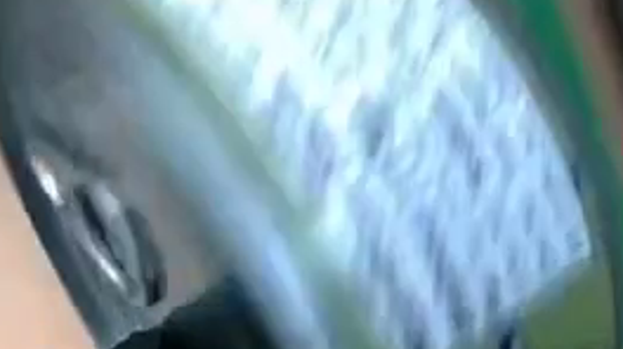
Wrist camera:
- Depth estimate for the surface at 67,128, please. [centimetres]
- 9.5 cm
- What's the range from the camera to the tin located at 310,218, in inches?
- 2.5 in
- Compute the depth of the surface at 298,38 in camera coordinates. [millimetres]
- 68 mm
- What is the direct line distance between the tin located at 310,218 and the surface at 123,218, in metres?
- 0.038 m
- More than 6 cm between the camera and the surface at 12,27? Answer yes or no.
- Yes
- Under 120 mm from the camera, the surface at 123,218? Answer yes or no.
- Yes
